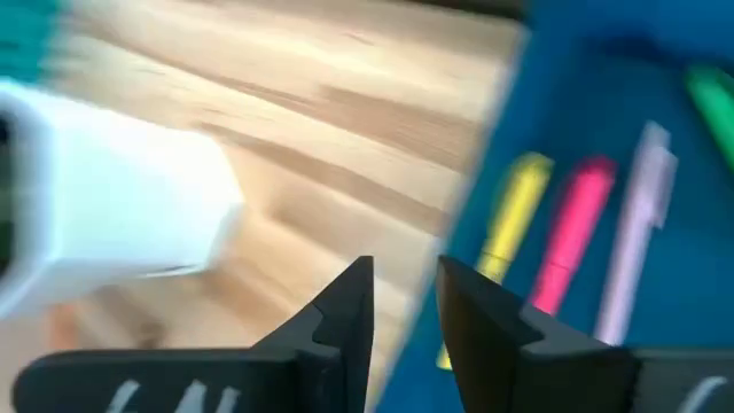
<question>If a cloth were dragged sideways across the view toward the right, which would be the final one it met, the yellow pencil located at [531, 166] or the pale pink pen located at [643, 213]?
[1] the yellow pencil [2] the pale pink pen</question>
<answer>2</answer>
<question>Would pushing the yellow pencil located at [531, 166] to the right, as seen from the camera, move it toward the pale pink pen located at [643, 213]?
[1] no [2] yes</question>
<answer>2</answer>
